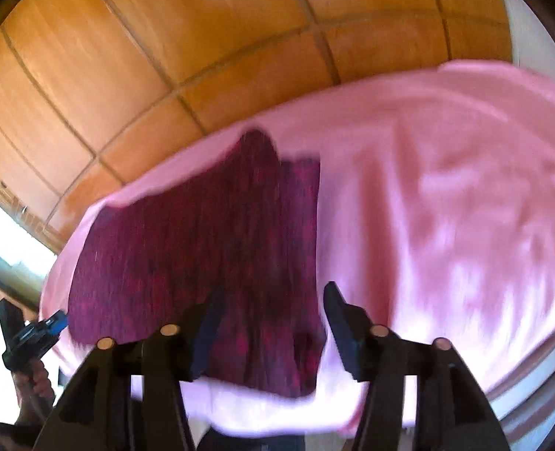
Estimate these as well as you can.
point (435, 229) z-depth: 6.7in
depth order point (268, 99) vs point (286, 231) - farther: point (268, 99)
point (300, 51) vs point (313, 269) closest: point (313, 269)
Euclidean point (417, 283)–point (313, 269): 3.5in
